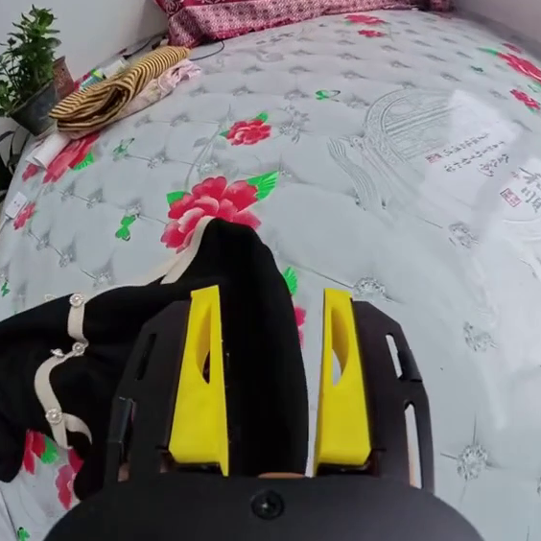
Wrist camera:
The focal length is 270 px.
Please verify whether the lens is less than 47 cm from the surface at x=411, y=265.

yes

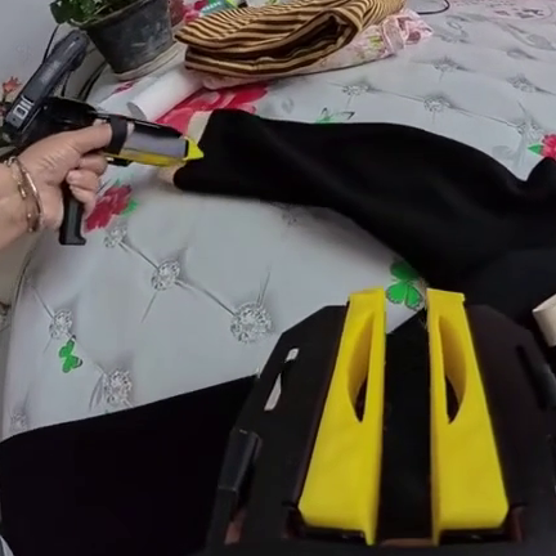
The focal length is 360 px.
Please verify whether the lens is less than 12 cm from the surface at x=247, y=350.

no

